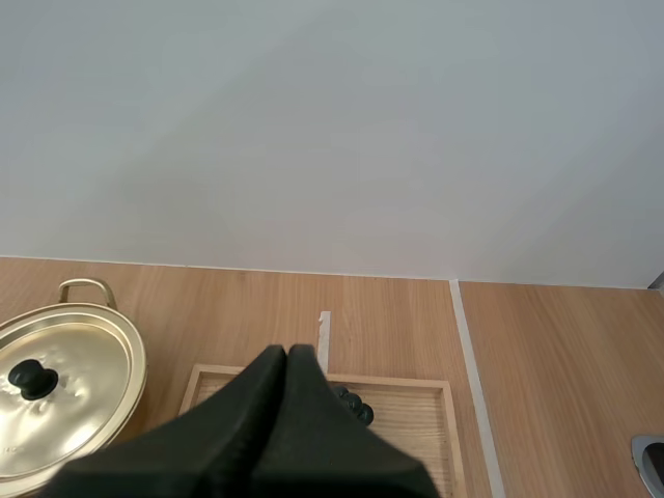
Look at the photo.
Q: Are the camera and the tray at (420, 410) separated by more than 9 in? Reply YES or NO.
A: YES
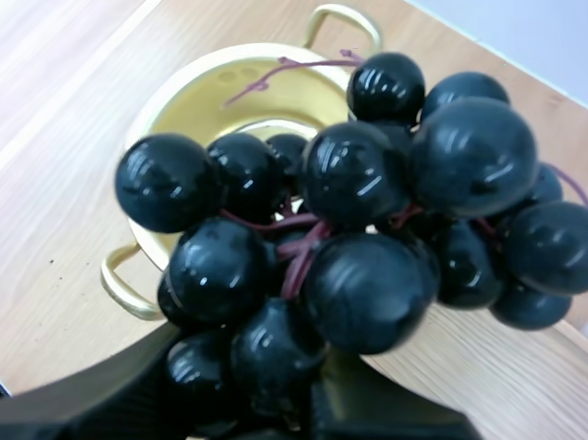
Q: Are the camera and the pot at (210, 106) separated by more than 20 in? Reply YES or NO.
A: NO
